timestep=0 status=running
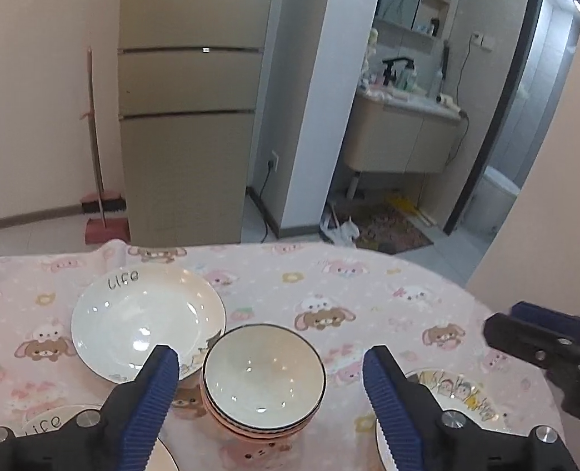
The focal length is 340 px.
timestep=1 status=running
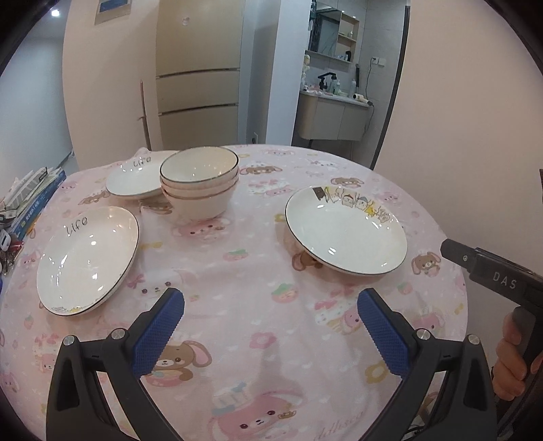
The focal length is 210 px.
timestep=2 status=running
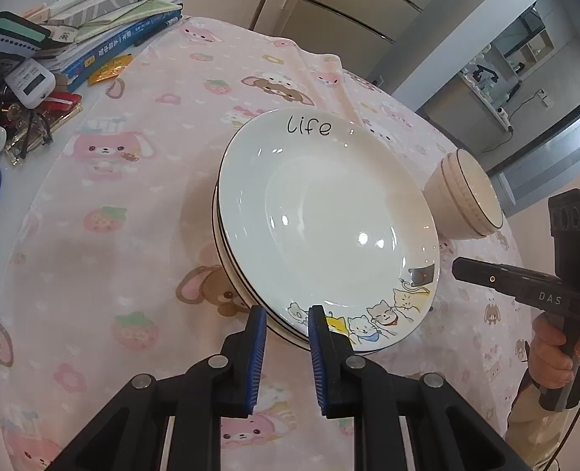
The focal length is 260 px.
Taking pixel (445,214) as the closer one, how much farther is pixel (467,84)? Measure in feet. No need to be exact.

3 feet

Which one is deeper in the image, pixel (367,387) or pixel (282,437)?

pixel (282,437)

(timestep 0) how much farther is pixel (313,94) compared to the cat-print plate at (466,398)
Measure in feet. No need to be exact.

3 feet

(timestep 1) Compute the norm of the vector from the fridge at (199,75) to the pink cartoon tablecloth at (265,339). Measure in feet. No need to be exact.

4 feet

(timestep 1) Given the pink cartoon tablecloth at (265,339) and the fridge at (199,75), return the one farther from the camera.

the fridge

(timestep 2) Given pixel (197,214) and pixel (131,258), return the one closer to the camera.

pixel (131,258)

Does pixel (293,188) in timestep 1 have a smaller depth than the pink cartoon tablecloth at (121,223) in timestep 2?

no

